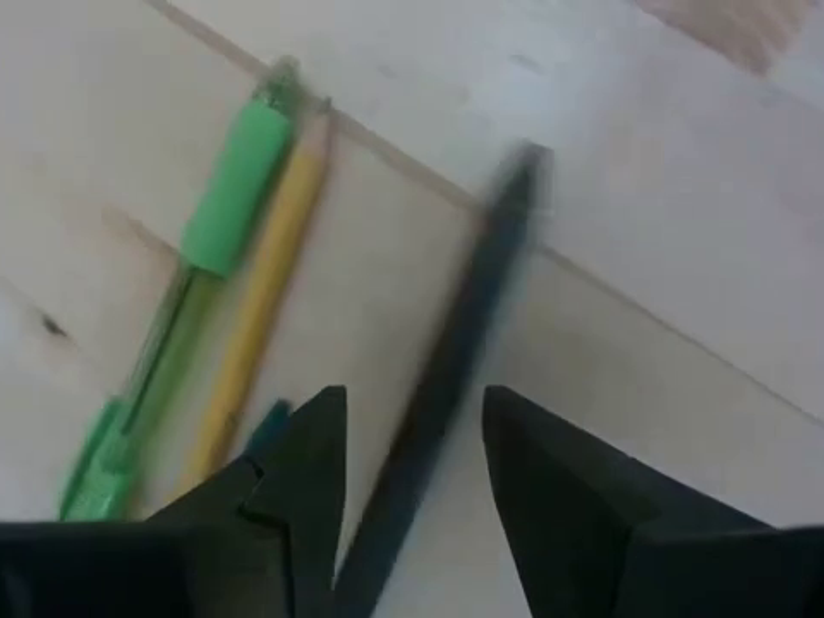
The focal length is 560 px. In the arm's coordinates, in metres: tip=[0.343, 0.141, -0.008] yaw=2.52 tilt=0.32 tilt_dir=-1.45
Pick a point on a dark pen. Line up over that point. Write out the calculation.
Dark pen: pixel (440, 387)
Spot straight below the gripper: (422, 399)
Error right in the picture ≈ 0.003 m
Error up in the picture ≈ 0.002 m
Picture right, in the arm's axes = (cos(yaw), sin(yaw)) = (cos(2.52), sin(2.52)) = (-0.813, 0.582)
Picture up, in the arm's axes = (-sin(yaw), cos(yaw)) = (-0.582, -0.813)
Move = error right × picture right + error up × picture up = 0.003 × (-0.813, 0.582) + 0.002 × (-0.582, -0.813) = (-0.004, 0.000) m
Target = tip + move = (0.343, 0.141) + (-0.004, 0.000) = (0.339, 0.141) m
Length of the move = √((-0.004)² + 0.000²) = 0.004 m
Lined up to begin with (within 0.02 m)? 0.004 < 0.02, so yes
